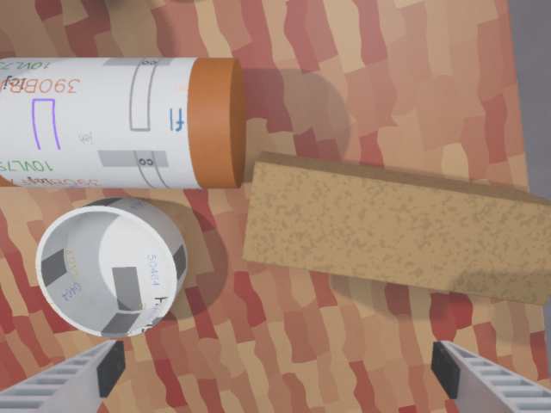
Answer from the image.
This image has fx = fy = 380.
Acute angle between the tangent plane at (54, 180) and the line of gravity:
36°
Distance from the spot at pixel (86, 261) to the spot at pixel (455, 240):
18.1 centimetres
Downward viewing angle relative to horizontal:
76°
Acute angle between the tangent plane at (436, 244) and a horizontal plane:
0°
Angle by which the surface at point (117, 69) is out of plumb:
38°
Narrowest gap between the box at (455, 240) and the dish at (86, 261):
3.5 centimetres
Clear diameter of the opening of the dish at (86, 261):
6.3 centimetres
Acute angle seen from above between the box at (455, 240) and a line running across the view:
8°
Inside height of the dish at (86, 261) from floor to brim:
2.1 centimetres
